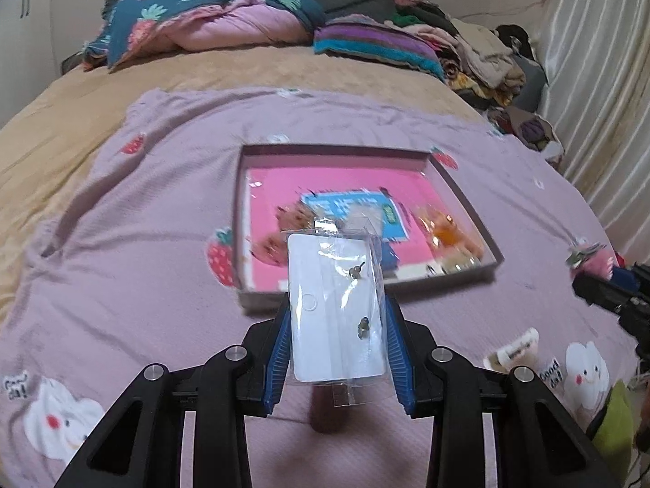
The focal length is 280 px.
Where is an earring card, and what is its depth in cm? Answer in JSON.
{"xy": [336, 308], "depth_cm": 11.0}
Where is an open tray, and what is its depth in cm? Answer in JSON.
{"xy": [487, 235], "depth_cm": 33.3}
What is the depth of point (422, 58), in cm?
104.2
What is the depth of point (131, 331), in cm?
19.3
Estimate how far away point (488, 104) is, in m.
1.528
